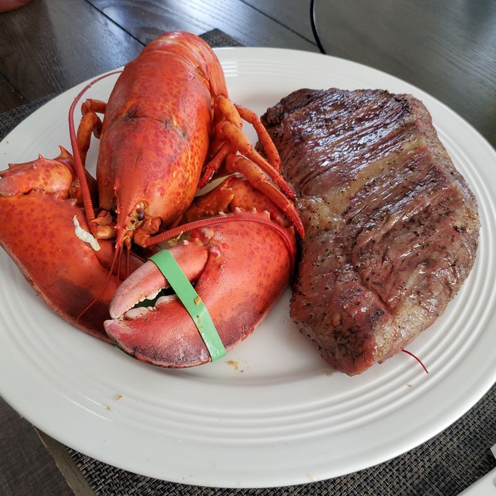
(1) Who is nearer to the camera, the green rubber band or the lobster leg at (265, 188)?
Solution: The green rubber band is closest.
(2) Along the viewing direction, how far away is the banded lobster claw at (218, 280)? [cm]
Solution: Roughly 38.3 cm from the viewpoint.
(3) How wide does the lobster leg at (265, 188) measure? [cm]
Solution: Looks like 0.8 cm.
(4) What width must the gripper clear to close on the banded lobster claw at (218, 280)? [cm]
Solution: Somewhere near 6.3 cm.
